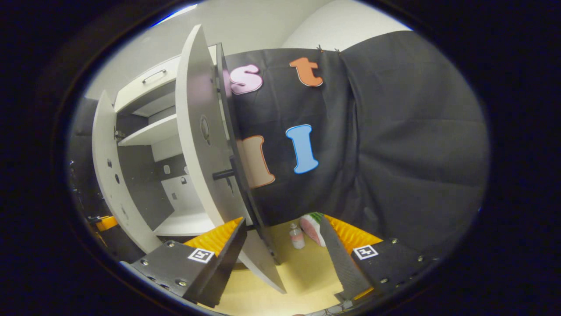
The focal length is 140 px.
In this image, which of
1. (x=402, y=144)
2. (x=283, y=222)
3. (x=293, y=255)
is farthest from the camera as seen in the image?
(x=283, y=222)

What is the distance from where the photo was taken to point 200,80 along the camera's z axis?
0.493 feet

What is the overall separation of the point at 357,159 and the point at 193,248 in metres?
0.795

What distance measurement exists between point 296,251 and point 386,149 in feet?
2.160

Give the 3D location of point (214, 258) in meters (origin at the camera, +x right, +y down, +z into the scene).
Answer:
(-0.044, 0.072, 0.064)

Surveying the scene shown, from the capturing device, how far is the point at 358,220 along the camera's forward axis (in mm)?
858

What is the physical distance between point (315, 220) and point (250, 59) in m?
1.022

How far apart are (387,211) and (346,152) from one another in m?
0.441

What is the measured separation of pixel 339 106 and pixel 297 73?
29.7 centimetres

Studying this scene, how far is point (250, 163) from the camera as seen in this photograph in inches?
26.03

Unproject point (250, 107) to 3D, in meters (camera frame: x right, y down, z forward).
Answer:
(-0.150, -0.293, 0.619)

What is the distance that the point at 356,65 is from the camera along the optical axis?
1.692 ft

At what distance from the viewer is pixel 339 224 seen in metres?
0.114

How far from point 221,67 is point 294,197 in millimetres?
740

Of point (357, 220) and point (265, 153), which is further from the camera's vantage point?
point (357, 220)

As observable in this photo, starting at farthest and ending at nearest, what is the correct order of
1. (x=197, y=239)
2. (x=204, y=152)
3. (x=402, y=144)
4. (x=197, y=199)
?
(x=197, y=199)
(x=402, y=144)
(x=204, y=152)
(x=197, y=239)

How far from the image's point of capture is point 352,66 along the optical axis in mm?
543

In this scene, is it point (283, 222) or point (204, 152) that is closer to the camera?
point (204, 152)

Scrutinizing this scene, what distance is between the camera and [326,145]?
0.687 m

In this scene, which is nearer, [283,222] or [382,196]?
[382,196]

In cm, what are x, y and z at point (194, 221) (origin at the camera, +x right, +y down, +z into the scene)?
(-37.0, 29.1, 46.6)

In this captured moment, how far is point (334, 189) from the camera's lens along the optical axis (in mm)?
767

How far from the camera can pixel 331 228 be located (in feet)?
0.352
